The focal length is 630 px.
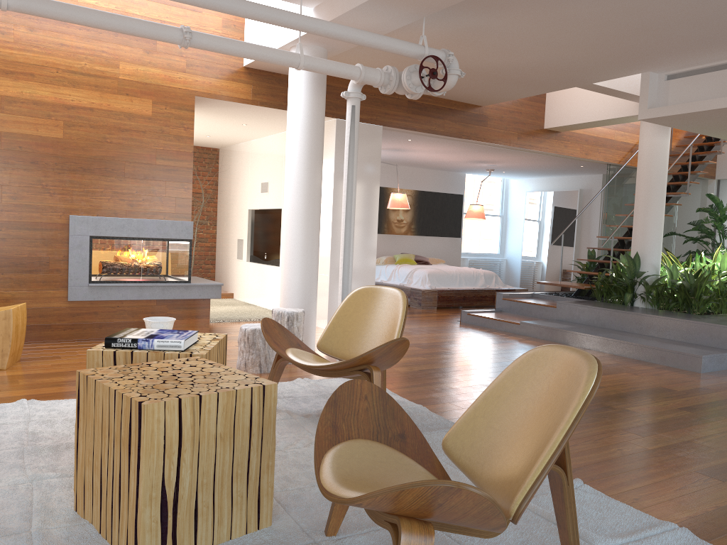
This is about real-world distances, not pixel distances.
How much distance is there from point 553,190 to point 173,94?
844cm

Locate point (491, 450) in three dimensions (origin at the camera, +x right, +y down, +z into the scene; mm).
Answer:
(399, 554, 1961)

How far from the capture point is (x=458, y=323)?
7804 millimetres

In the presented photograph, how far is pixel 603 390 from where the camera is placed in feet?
15.0

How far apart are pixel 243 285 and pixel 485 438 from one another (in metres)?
7.16

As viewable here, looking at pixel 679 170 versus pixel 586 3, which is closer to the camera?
pixel 586 3

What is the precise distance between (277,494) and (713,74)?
5284 millimetres

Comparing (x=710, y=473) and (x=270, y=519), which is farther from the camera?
(x=710, y=473)

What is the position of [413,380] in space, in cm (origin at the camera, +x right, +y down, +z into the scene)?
(37, 79, 461)

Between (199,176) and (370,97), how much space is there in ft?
12.3

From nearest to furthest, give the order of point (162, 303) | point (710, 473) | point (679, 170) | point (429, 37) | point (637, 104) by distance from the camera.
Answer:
point (710, 473), point (429, 37), point (162, 303), point (637, 104), point (679, 170)

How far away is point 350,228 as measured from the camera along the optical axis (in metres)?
5.06

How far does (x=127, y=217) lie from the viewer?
18.5 ft

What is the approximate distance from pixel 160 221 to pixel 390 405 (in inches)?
164

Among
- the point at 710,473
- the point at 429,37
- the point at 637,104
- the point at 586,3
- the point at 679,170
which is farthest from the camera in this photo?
the point at 679,170

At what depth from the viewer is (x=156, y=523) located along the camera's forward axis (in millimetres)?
1926

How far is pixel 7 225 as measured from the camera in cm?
514

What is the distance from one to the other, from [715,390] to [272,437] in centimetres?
393

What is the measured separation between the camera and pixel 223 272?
9.55m

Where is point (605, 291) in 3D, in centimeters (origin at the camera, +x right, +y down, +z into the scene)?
(291, 23, 757)

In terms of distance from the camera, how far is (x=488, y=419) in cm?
204

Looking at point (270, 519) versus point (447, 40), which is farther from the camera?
point (447, 40)

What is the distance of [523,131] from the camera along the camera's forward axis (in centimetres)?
821
